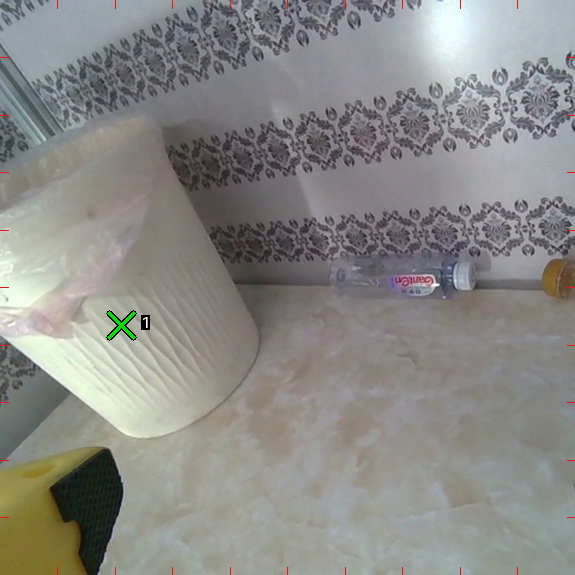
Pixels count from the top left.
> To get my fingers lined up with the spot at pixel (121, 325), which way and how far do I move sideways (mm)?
Should be 219 millimeters left.
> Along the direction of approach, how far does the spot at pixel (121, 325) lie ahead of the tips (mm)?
It's 328 millimeters.
